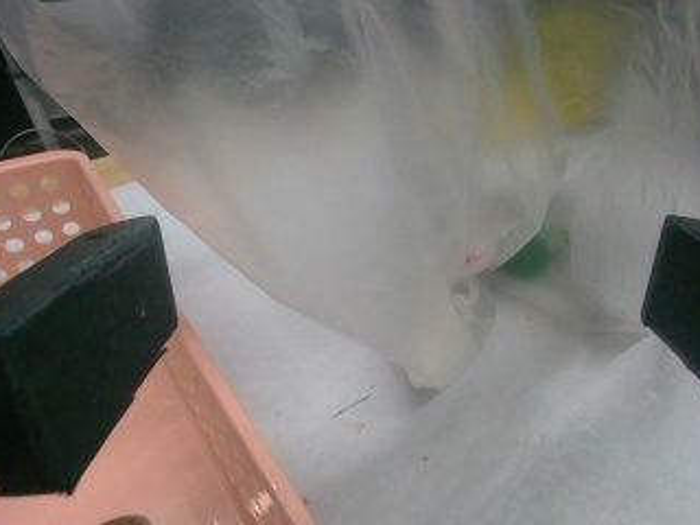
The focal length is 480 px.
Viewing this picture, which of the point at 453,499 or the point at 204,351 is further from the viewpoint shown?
the point at 453,499

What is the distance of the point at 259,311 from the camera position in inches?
11.84

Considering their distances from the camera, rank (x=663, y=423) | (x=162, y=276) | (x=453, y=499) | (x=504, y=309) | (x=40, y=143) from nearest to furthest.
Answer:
(x=162, y=276) < (x=453, y=499) < (x=663, y=423) < (x=504, y=309) < (x=40, y=143)

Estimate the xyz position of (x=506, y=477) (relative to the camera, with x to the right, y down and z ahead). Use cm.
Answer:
(7.5, 10.3, 22.1)

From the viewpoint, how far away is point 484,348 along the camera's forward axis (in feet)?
0.91

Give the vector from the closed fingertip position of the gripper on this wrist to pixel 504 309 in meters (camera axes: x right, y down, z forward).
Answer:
(0.087, 0.035, 0.194)

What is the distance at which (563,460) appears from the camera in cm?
22.6

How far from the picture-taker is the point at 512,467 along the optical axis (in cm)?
22.5

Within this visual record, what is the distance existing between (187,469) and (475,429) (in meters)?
0.14

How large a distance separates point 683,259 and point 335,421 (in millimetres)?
199

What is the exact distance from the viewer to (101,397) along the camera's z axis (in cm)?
6.8

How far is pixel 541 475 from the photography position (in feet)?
0.73

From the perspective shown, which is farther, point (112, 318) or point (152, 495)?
point (152, 495)

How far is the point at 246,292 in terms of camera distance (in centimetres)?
31.3

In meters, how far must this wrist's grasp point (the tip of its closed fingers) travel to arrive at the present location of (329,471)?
0.16

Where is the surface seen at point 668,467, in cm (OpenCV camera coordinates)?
(15.8, 10.1, 22.2)

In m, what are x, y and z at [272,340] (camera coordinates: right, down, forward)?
(-0.045, 0.046, 0.284)

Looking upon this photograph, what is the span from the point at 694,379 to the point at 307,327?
0.23m

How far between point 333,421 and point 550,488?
0.11 m

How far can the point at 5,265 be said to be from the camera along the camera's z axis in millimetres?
293

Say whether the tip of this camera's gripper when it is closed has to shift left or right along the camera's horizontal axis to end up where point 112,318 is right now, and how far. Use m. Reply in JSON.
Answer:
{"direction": "left", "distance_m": 0.047}

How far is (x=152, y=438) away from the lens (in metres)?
0.24

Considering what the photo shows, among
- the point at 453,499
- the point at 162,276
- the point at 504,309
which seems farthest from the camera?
the point at 504,309

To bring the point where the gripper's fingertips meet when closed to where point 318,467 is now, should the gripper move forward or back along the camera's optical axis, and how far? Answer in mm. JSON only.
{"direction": "forward", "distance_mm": 120}

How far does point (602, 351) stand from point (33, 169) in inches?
13.58

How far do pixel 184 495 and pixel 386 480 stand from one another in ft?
0.30

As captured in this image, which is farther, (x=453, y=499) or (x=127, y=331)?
(x=453, y=499)
